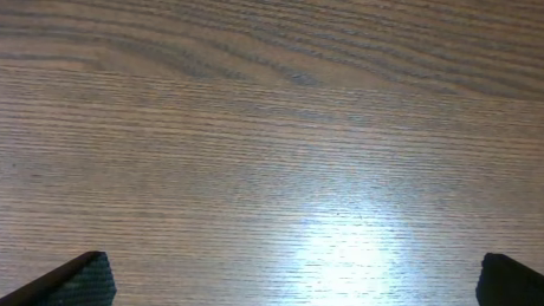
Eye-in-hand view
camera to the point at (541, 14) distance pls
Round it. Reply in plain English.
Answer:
18 cm.
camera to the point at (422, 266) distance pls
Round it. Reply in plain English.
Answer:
23 cm.
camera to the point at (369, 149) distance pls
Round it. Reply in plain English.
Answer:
20 cm.
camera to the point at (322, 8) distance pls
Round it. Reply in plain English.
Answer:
18 cm.
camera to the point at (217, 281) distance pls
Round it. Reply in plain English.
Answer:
22 cm.
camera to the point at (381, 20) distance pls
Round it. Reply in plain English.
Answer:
18 cm.
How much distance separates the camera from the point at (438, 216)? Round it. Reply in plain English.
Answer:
The depth is 22 cm.
